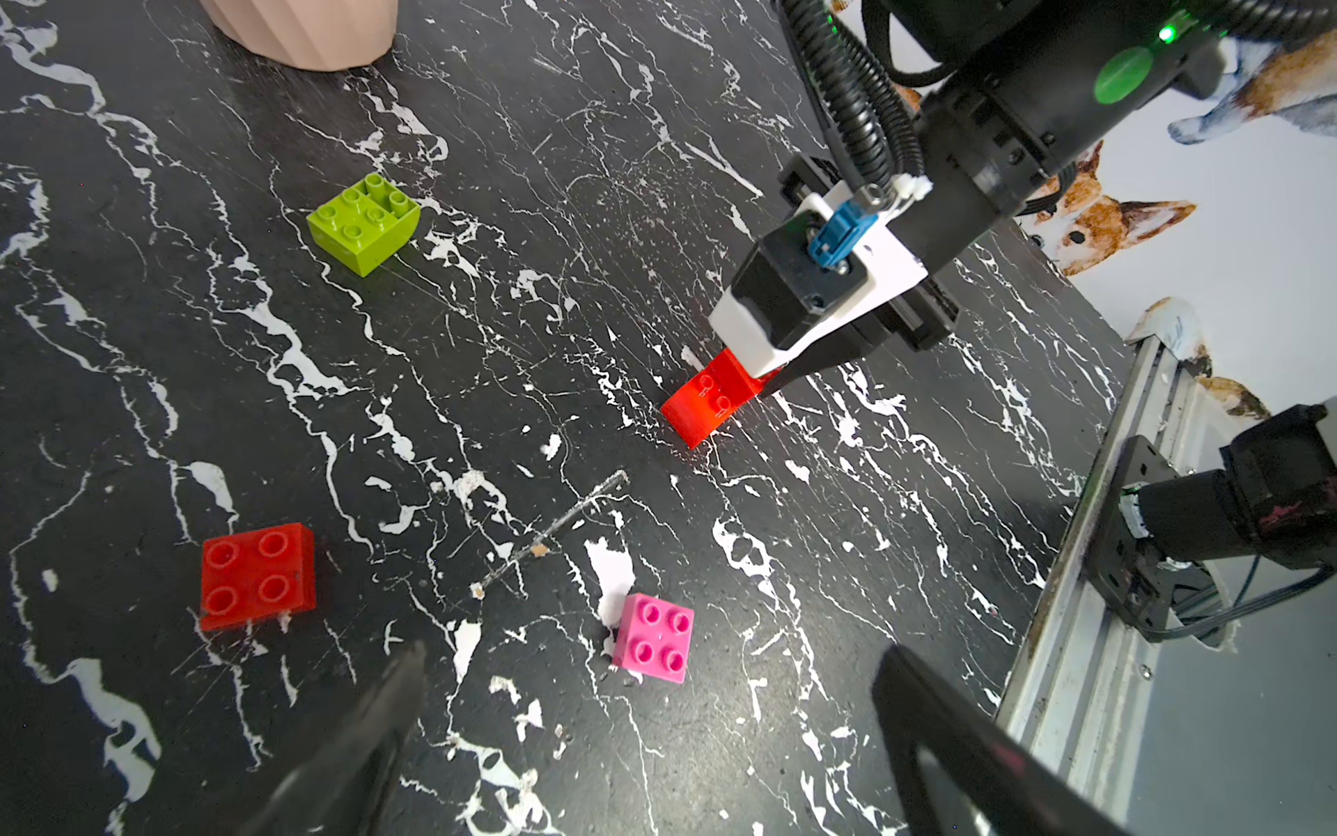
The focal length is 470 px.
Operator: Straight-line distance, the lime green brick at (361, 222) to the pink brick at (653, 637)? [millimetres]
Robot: 255 mm
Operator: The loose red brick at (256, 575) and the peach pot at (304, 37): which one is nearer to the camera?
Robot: the loose red brick
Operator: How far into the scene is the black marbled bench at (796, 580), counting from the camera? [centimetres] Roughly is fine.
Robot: 28 cm
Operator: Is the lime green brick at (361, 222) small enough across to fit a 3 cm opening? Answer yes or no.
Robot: no
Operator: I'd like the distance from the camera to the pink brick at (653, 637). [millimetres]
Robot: 224 mm
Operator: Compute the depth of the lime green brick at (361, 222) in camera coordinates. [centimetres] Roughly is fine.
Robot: 25 cm
